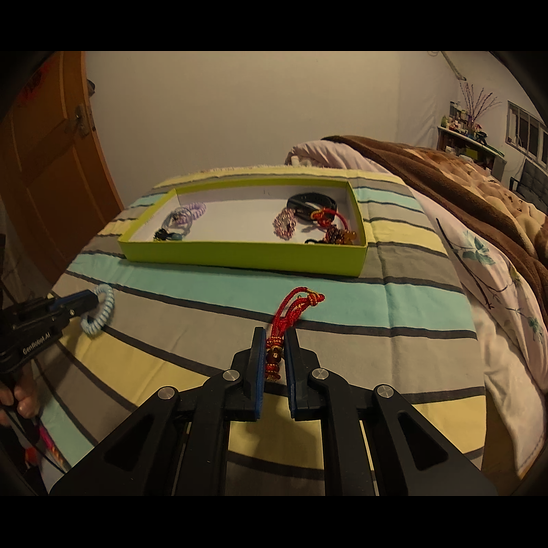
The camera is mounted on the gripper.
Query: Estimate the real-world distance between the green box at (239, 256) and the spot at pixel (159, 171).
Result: ~129.1 cm
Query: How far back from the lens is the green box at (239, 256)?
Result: ~18.7 cm
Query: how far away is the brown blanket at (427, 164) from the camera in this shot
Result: ~45.6 cm
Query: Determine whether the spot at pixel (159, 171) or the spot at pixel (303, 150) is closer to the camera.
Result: the spot at pixel (303, 150)
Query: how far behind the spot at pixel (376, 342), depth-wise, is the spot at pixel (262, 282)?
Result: ~5.0 cm
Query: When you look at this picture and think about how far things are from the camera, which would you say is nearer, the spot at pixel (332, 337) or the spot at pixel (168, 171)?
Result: the spot at pixel (332, 337)
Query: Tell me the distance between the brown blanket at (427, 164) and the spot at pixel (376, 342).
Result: ~67.2 cm
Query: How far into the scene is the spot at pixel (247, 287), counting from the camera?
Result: ~18.4 cm
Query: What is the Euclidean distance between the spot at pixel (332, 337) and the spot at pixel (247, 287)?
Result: ~8.4 cm
